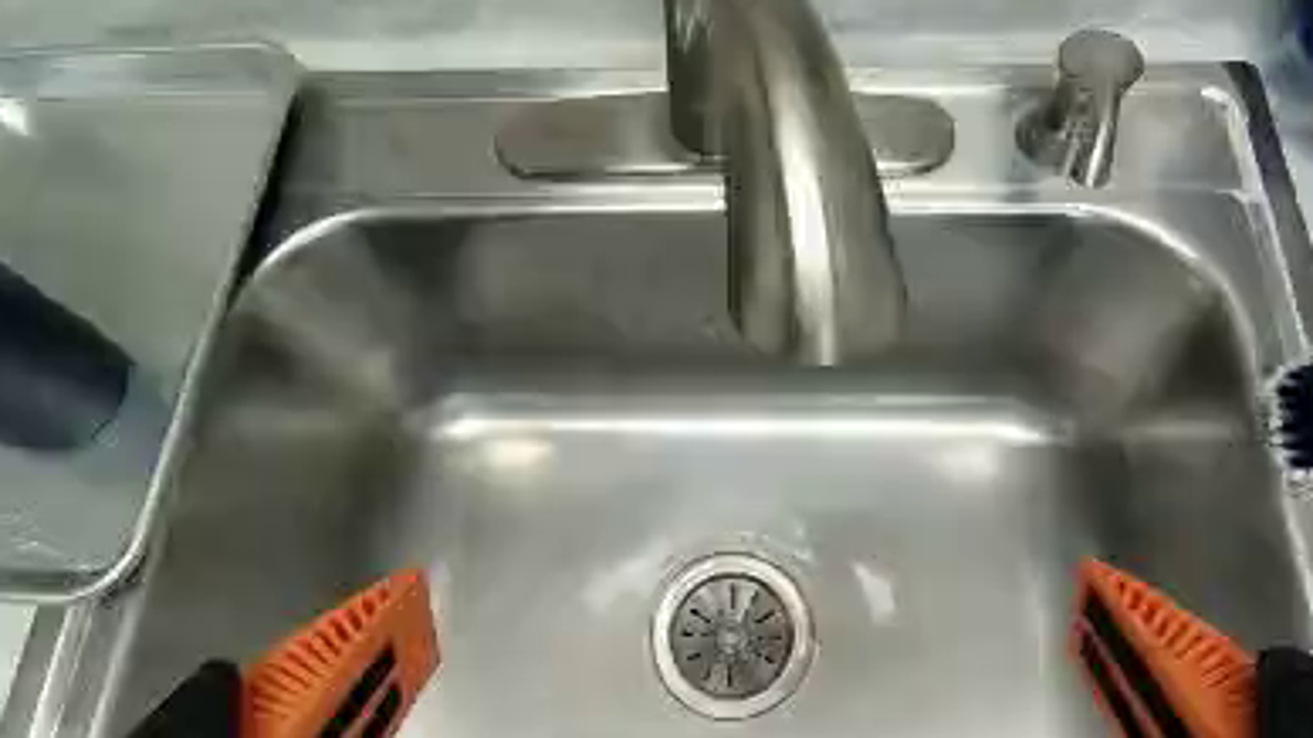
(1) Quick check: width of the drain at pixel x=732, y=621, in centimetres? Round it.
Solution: 11 centimetres wide.
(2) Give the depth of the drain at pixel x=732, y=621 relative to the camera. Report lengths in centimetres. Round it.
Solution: 58 centimetres from the camera.
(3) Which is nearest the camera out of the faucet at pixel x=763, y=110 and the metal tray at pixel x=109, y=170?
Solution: The faucet sits closer.
